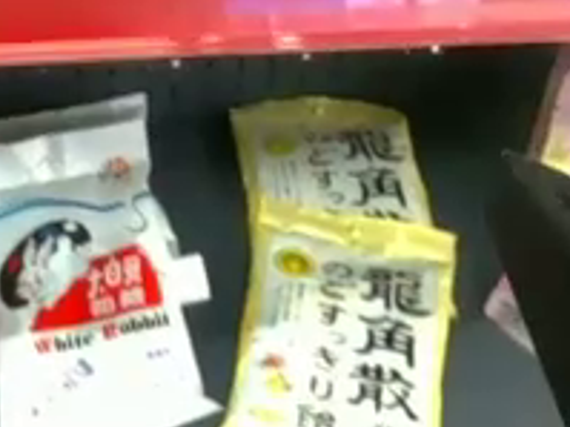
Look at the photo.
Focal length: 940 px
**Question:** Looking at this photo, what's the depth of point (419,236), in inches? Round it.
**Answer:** The depth is 27 inches.

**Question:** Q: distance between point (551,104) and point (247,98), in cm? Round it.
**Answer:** Best guess: 24 centimeters.

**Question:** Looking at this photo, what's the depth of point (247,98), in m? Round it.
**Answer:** 0.74 meters, roughly.

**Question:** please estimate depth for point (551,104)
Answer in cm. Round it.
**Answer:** Roughly 58 centimeters.

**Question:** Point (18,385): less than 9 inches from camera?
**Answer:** No

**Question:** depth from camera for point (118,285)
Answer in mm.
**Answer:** I'd estimate 596 millimeters.

